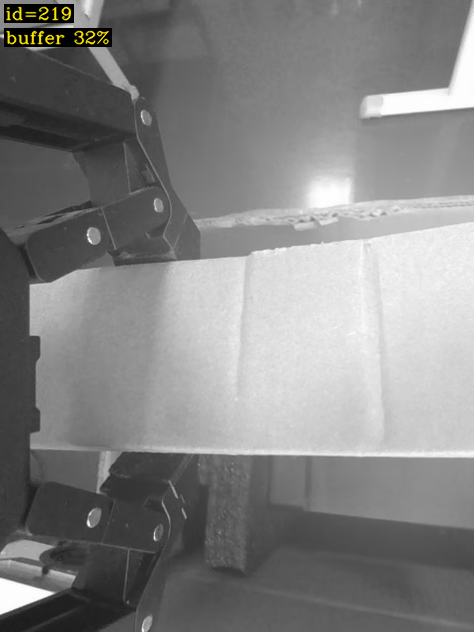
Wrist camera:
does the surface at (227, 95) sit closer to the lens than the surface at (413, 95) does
no
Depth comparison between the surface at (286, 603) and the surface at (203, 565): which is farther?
the surface at (203, 565)
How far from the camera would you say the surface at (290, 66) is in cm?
147.6 cm
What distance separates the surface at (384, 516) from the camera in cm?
46.6 cm
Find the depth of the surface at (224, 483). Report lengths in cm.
41.9 cm
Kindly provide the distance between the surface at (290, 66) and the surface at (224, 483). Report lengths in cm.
147.7 cm
